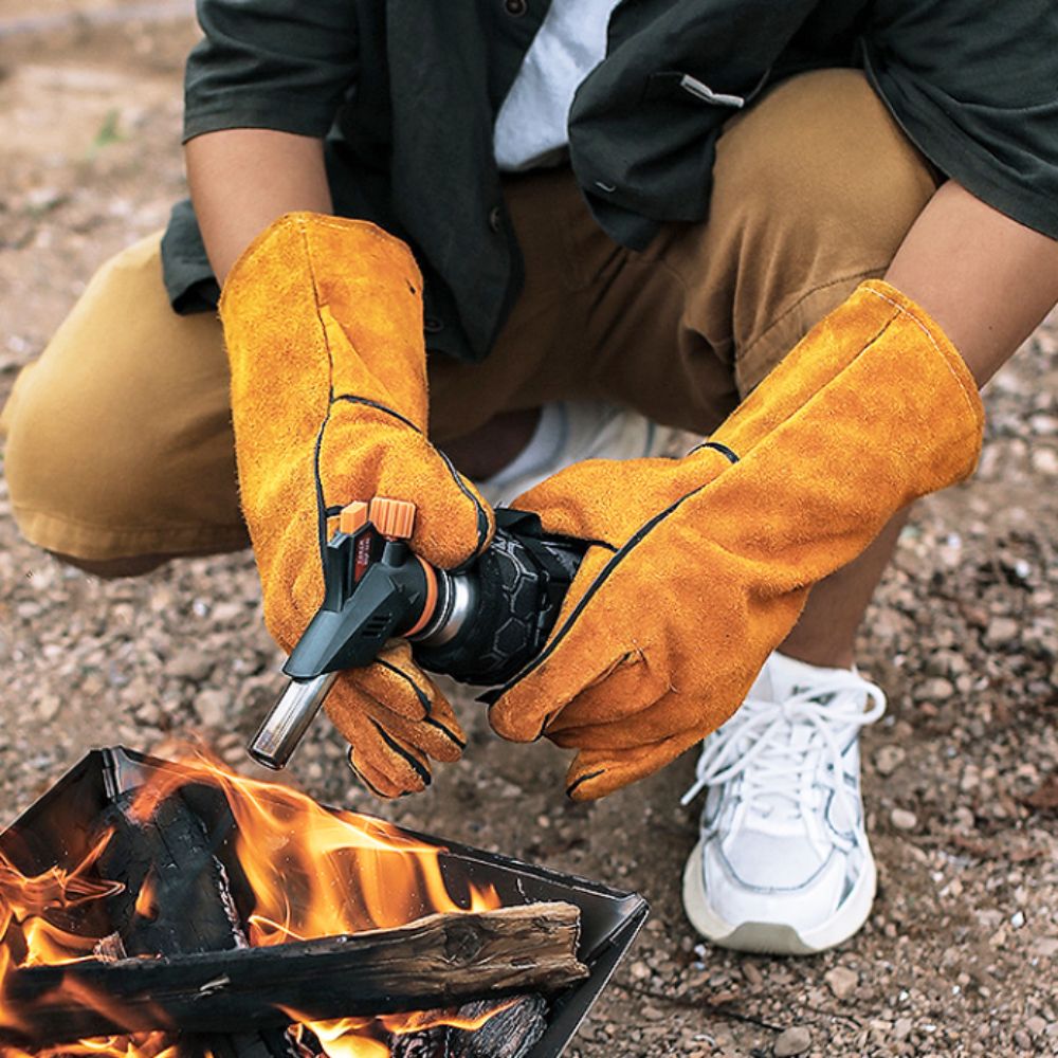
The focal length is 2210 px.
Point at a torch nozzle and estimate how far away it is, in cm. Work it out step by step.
Position in the image: (290, 721)
Edge pixels: (258, 763), (325, 672)
Apparent size = √((325 - 258)² + (763 - 672)²) = 113 px
Real size ≈ 5.2 cm
Depth = focal length · real size / apparent size = 2210 · 5.2 / 113 = 101.7 cm
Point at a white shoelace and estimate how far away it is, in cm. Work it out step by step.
Position in the image: (778, 748)
Edge pixels: (680, 799), (883, 697)
Apparent size = √((883 - 680)² + (799 - 697)²) = 227 px
Real size ≈ 13.7 cm
Depth = focal length · real size / apparent size = 2210 · 13.7 / 227 = 133.4 cm
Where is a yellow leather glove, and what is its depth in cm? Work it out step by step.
Position in the image: (343, 454)
Edge pixels: (305, 213), (398, 792)
Apparent size = √((398 - 305)² + (792 - 213)²) = 586 px
Real size ≈ 30.3 cm
Depth = focal length · real size / apparent size = 2210 · 30.3 / 586 = 114.3 cm
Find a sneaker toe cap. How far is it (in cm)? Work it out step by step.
Position in the image: (776, 888)
Edge pixels: (703, 886), (851, 890)
Apparent size = √((851 - 703)² + (890 - 886)²) = 148 px
Real size ≈ 8.6 cm
Depth = focal length · real size / apparent size = 2210 · 8.6 / 148 = 128.4 cm
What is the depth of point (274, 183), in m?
1.252
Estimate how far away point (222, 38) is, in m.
1.271
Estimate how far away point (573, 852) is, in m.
1.383
